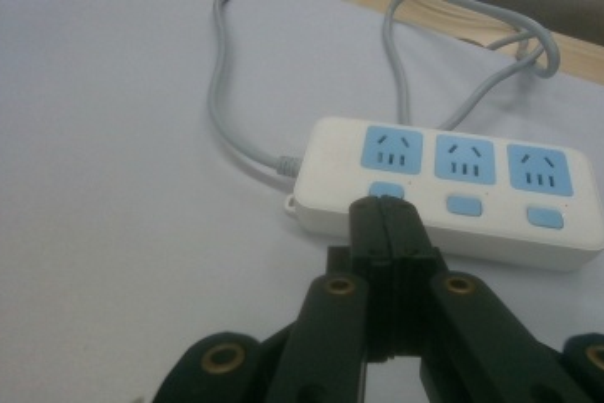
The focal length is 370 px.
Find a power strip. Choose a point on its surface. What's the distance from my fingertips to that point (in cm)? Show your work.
Where the fingertips would meet: at (375, 222), depth ≈ 11.2 cm
Power strip: at (504, 197), depth ≈ 19.7 cm
Ahead = object depth - fingertip depth = 19.7 - 11.2 = 8.5 cm
Right of the fingertips ≈ 7.6 cm
Down from the fingertips ≈ -0.9 cm
Distance = sqrt(ahead^2 + right^2 + down^2) = sqrt(8.5^2 + 7.6^2 + (-0.9)^2) = 11.4 cm
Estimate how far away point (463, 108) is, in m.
0.24
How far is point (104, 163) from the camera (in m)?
0.24
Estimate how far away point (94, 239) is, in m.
0.21
